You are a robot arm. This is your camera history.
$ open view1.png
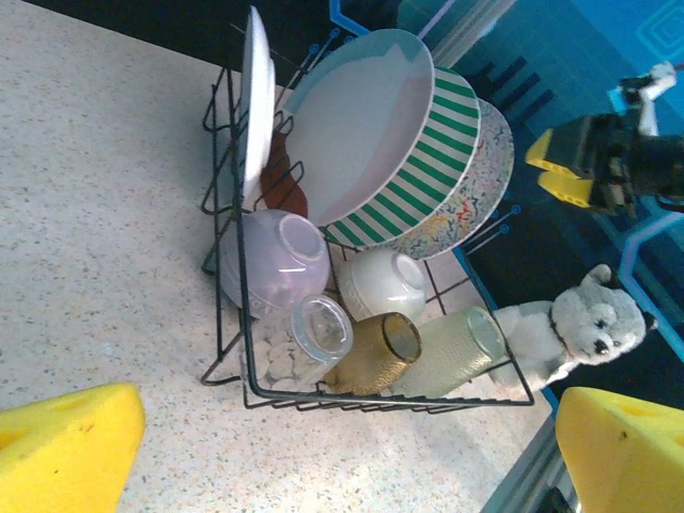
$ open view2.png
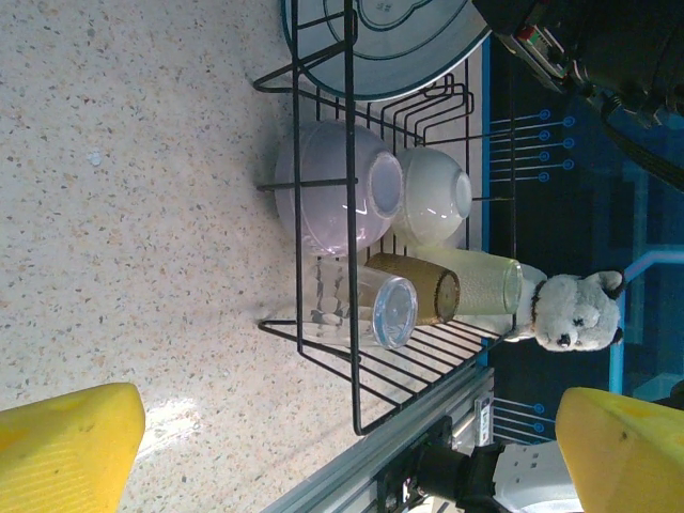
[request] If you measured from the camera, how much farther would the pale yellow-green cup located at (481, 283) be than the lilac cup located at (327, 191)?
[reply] My estimate is 0.144 m.
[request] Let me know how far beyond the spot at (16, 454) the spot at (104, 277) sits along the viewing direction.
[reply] Around 0.183 m deeper.
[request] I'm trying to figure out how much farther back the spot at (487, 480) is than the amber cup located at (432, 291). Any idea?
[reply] Roughly 0.098 m.
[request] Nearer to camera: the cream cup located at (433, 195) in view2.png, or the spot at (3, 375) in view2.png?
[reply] That's the spot at (3, 375) in view2.png.
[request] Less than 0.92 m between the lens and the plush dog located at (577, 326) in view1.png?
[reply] Yes.
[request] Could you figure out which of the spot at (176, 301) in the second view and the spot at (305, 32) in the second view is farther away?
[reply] I think the spot at (305, 32) in the second view.
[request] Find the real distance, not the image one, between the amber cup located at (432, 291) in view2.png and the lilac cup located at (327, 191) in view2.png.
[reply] ~0.146 m
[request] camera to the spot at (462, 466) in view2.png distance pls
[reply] 0.520 m or so.
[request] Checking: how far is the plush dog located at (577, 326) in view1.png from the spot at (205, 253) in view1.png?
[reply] They're about 0.490 m apart.
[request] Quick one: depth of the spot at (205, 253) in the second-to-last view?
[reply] Roughly 0.420 m from the viewpoint.
